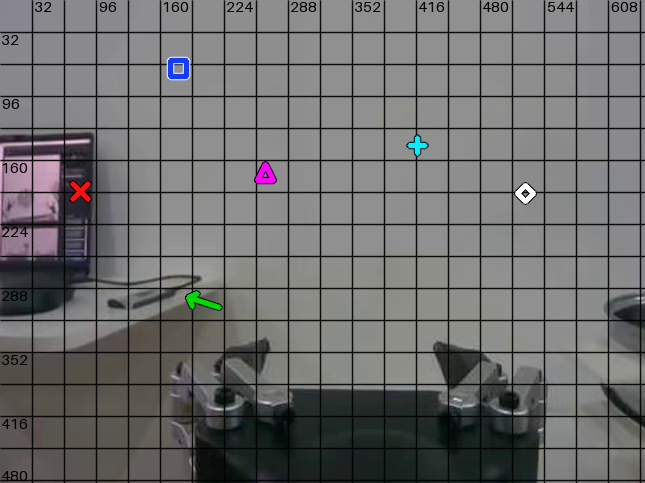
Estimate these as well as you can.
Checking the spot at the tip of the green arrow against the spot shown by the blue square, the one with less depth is the spot at the tip of the green arrow.
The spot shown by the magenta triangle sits 71 cm from the camera.
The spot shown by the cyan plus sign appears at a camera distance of 66 cm.
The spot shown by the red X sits 74 cm from the camera.
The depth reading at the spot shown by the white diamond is 63 cm.
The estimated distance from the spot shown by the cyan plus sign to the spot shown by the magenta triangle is 24 cm.
